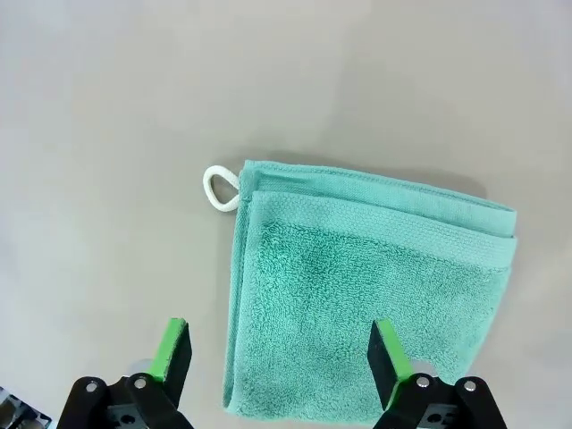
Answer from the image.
**Question:** Could you check if the towel located at [367, 303] is closer to the camera than 300 mm?
**Answer:** yes

**Question:** Estimate depth: the spot at pixel [49, 77]. [mm] No need to be exact. Leave out the unit.
**Answer:** 188

**Question:** Can you tell how far the spot at pixel [251, 213] is from the camera (mm)? No need to be exact. Leave out the unit.
**Answer:** 176

**Question:** Range to the spot at pixel [283, 80] (mm)? No need to be exact. Leave out the unit.
**Answer:** 175

**Question:** How far does the camera sit from the spot at pixel [508, 133] (mm)? No need to be exact. Leave out the unit.
**Answer:** 166

**Question:** Estimate how far from the lens the spot at pixel [488, 282] is. [mm] No need to be exact. Leave out the unit.
**Answer:** 170

**Question:** what is distance of the spot at pixel [290, 139] to the camera
[mm] No need to be exact. Leave out the unit.
**Answer:** 185

